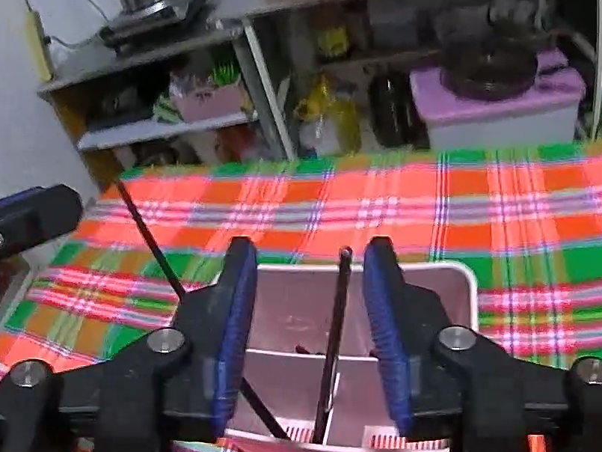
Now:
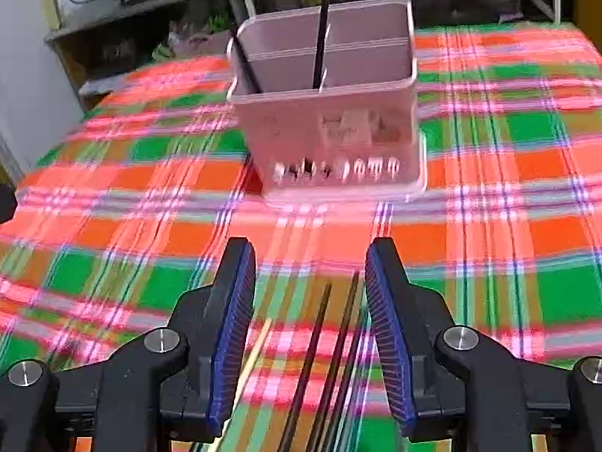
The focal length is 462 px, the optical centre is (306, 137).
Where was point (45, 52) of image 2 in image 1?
[37, 103]
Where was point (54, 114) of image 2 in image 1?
[51, 169]
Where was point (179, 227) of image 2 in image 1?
out of view
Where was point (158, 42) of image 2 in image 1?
[159, 92]
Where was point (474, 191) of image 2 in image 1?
out of view
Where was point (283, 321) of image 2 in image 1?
out of view
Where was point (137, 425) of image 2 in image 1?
on the gripper
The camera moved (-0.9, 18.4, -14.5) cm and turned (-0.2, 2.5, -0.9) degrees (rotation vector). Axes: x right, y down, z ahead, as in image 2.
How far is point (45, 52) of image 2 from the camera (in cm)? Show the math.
In image 1: (37, 103)
Lens distortion: too large to triangulate
Estimated depth ≈ 144.9 cm
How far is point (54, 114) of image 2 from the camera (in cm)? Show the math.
In image 1: (51, 169)
Lens distortion: too large to triangulate
Estimated depth ≈ 152.1 cm
